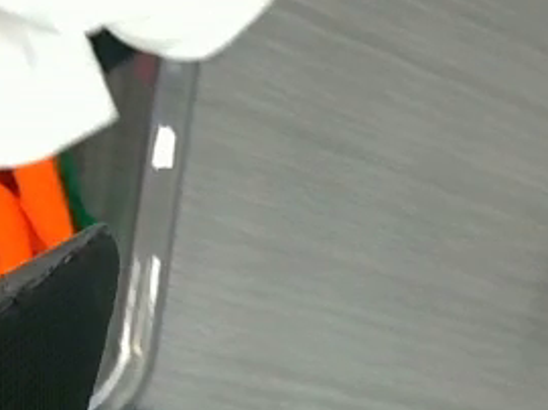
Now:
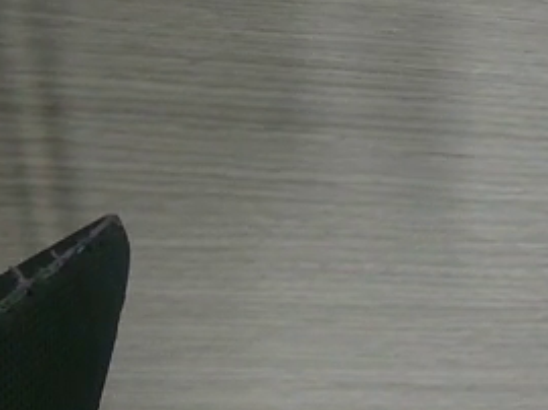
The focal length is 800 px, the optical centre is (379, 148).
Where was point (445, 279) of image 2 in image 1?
[394, 259]
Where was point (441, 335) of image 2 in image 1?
[385, 292]
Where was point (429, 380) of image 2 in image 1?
[373, 319]
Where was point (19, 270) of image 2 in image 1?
on the gripper
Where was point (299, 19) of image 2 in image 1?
[354, 94]
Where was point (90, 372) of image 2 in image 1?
on the gripper
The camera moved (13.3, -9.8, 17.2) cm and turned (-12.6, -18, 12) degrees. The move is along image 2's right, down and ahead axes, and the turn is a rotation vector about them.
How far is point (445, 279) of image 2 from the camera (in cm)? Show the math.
In image 1: (394, 259)
Lens distortion: small
Without the rotation = (394, 259) rotated by (12.6, 18, -12) degrees = (659, 50)
Parallax in y = 50 - 279 = -229 px
Pixels from centre = 50 - 148 = -98 px
Depth = (focal length * move down - pixels from centre * move ahead) / parallax = (800 * (-9.8) - (-98) * 17.2) / (-229) = (-7840 - (-1685.6)) / (-229) = -6154.4 / (-229) = 26.9 cm
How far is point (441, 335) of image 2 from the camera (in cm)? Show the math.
In image 1: (385, 292)
Lens distortion: small
Without the rotation = (385, 292) rotated by (12.6, 18, -12) degrees = (656, 86)
Parallax in y = 86 - 335 = -249 px
Pixels from centre = 86 - 148 = -62 px
Depth = (focal length * move down - pixels from centre * move ahead) / parallax = (800 * (-9.8) - (-62) * 17.2) / (-249) = (-7840 - (-1066.4)) / (-249) = -6773.6 / (-249) = 27.2 cm
